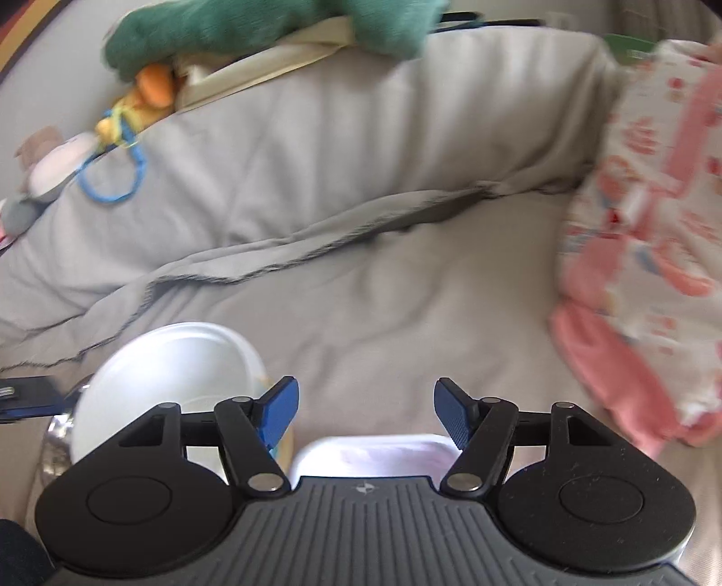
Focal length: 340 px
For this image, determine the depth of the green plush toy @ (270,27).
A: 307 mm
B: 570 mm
A: 307 mm

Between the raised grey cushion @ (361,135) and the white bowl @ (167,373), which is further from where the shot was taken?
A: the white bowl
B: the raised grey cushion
B: the raised grey cushion

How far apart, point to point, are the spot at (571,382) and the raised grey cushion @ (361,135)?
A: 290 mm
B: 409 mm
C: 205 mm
B: 409 mm

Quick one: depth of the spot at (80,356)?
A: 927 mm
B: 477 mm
B: 477 mm

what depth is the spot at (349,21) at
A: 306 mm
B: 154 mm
A: 306 mm

